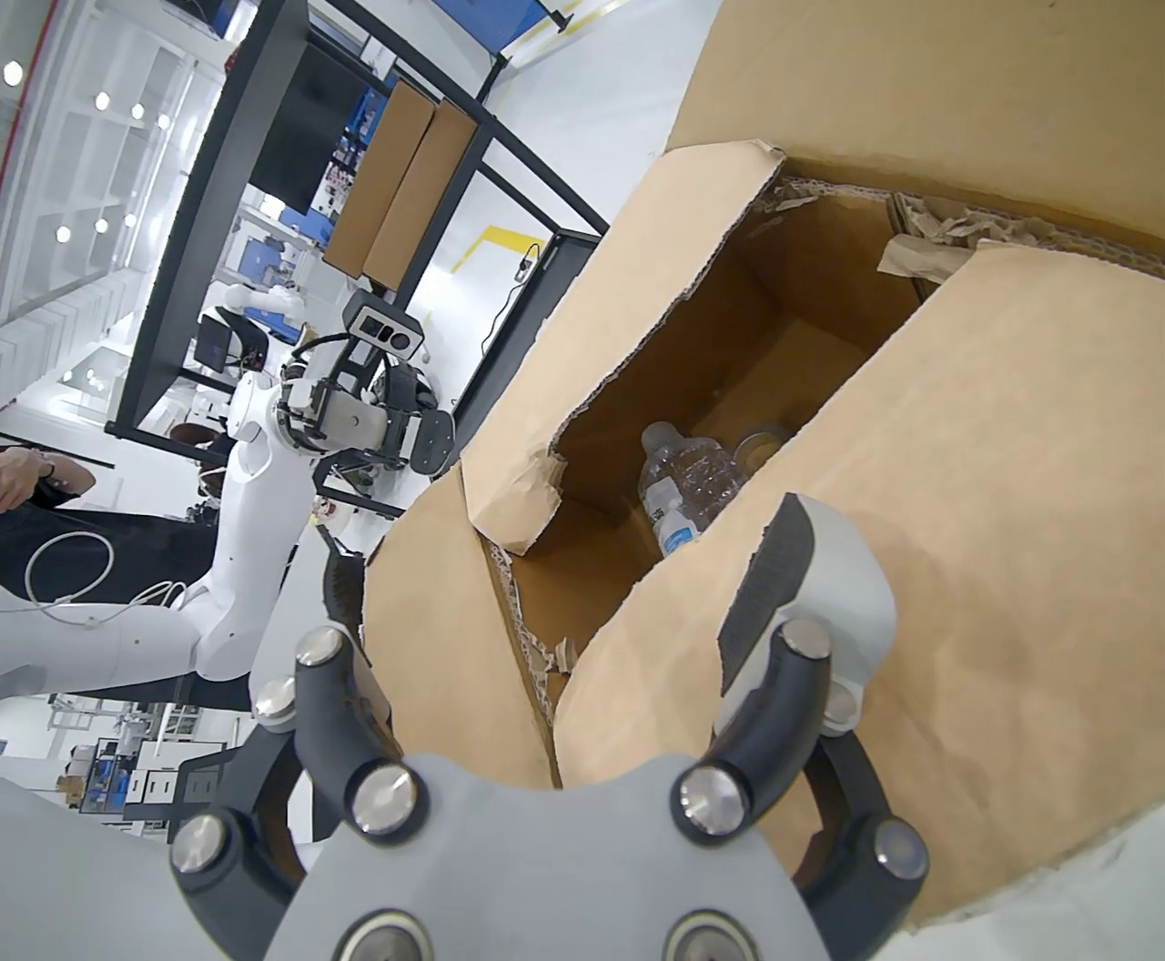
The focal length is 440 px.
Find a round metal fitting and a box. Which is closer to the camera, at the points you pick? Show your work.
Round metal fitting: at (714, 802), depth ~ 5.7 cm
Box: at (406, 118), depth ~ 66.6 cm
Comparison: 5.7 < 66.6
Closer to the camera: round metal fitting
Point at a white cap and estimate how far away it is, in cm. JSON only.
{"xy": [661, 435], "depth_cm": 35.8}
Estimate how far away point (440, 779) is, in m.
0.06
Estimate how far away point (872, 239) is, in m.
0.16
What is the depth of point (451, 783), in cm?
6.0
